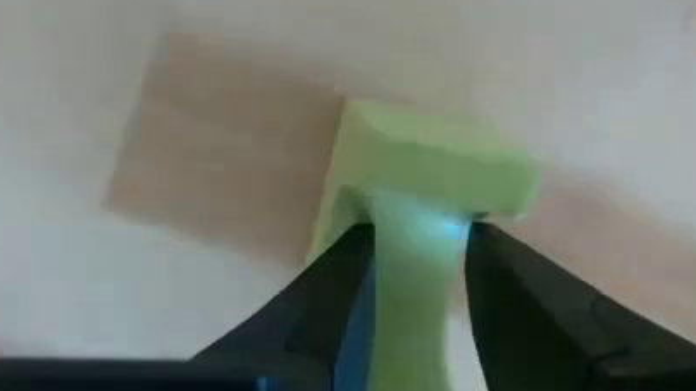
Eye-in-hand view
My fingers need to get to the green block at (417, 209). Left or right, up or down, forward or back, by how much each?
Left by 0.0 centimetres; up by 0.1 centimetres; forward by 1.5 centimetres.

